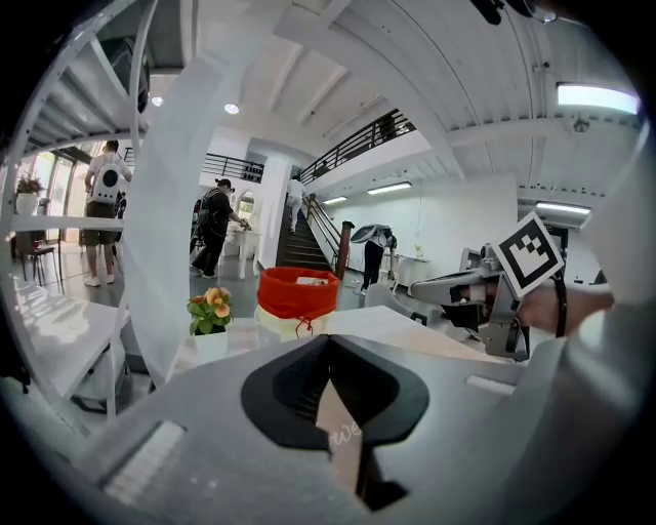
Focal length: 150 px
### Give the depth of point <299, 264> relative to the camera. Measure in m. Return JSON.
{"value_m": 3.32}

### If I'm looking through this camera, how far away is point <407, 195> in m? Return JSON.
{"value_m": 3.33}

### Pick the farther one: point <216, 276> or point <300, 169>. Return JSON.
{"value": "point <300, 169>"}

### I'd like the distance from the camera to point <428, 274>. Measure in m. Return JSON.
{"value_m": 2.88}

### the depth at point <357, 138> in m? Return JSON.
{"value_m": 3.23}

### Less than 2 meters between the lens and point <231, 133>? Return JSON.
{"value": false}

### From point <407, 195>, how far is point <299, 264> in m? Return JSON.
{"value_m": 3.02}

